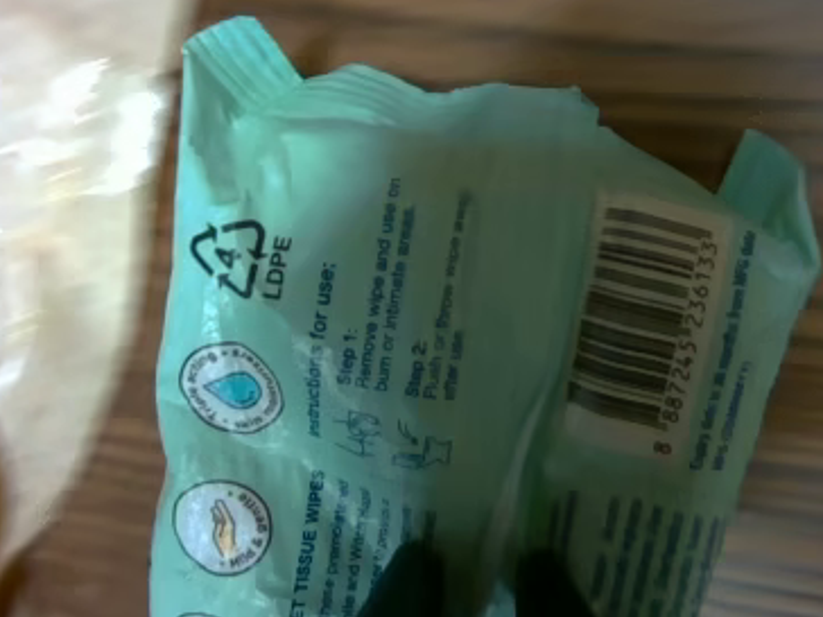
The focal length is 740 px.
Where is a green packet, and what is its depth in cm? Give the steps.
Pixel: (480, 310)
Opposite edges: (158, 368), (757, 420)
Span in the image = √((757 - 158)² + (420 - 368)²) = 601 px
True span ≈ 7.8 cm
Distance from the camera = focal length · true span / span in the image = 740 · 7.8 / 601 = 9.6 cm
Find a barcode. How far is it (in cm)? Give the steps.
Pixel: (656, 251)
Opposite edges: (625, 420), (665, 205)
Span in the image = √((665 - 625)² + (420 - 205)²) = 219 px
True span ≈ 2.6 cm
Distance from the camera = focal length · true span / span in the image = 740 · 2.6 / 219 = 8.8 cm
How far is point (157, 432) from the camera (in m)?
0.126
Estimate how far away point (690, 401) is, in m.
0.089
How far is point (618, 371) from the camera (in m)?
0.089
